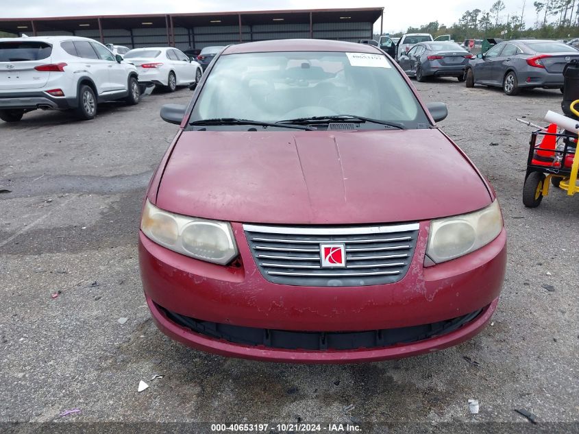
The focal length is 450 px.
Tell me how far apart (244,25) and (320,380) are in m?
37.8

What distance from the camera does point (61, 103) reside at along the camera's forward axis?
876 cm

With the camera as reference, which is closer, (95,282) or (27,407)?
(27,407)

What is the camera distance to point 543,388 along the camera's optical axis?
2.11 m

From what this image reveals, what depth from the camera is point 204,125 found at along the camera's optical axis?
2.88 meters

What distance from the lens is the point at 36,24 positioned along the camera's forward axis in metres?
32.8

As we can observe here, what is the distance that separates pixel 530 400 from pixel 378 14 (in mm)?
34877

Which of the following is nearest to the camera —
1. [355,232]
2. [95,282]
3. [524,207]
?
[355,232]

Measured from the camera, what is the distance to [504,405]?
2.01 meters

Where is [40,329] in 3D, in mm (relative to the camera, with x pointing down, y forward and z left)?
(659, 2617, 1464)

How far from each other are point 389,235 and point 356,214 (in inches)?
6.3

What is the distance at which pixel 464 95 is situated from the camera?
40.3 ft

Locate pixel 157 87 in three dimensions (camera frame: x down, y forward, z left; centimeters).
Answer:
(-444, 1530, 454)

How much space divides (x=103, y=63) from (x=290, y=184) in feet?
32.2

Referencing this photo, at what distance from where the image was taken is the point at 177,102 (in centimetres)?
1252

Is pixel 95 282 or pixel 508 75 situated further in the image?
pixel 508 75

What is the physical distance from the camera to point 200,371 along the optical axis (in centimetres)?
225

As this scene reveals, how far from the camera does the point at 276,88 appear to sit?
3.13 meters

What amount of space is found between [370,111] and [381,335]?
1678 millimetres

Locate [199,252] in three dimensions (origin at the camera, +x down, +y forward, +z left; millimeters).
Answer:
(153, 1912, 385)

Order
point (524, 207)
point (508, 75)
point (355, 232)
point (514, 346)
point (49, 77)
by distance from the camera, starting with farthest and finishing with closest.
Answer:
point (508, 75) > point (49, 77) > point (524, 207) > point (514, 346) > point (355, 232)

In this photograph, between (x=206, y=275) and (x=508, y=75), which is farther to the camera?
(x=508, y=75)

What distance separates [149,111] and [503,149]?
26.7ft
